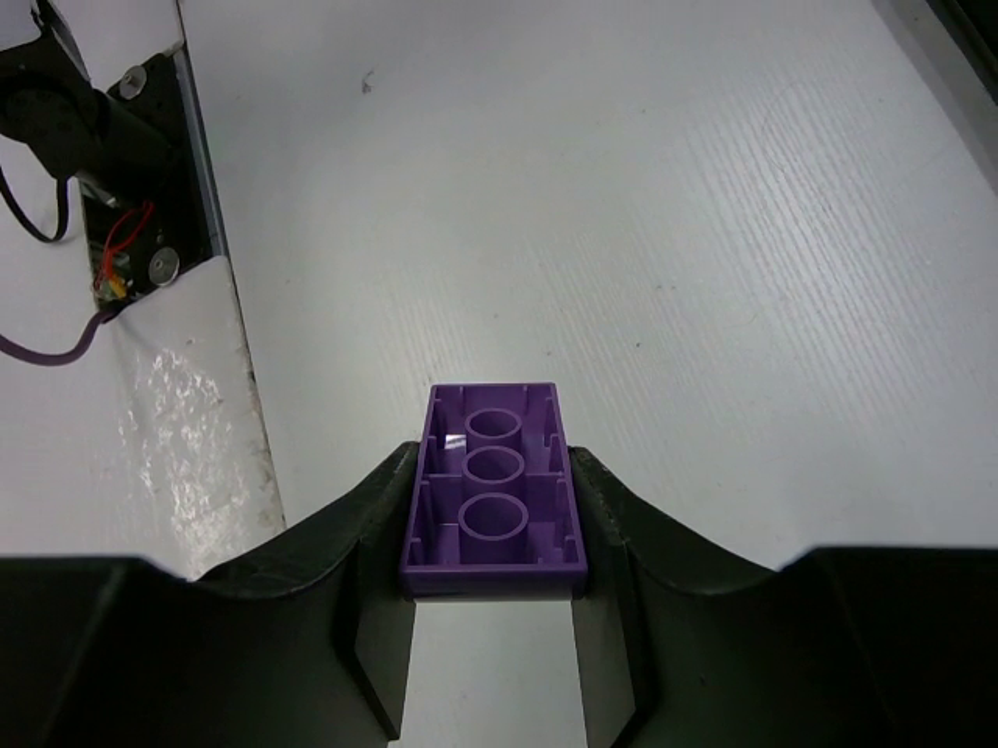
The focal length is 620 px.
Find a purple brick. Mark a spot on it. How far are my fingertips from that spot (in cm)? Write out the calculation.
Where the fingertips would meet: at (494, 457), depth ≈ 14.9 cm
Purple brick: at (493, 515), depth ≈ 11.7 cm
Forward = object depth - fingertip depth = 11.7 - 14.9 = -3.2 cm
Right of the fingertips ≈ 0.0 cm
Down from the fingertips ≈ 0.6 cm
Straight-line distance = √(forward² + right² + down²) = √((-3.2)² + 0.0² + 0.6²) = 3.3 cm
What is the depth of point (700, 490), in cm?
29.9
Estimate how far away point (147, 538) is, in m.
0.420
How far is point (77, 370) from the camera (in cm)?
47.6
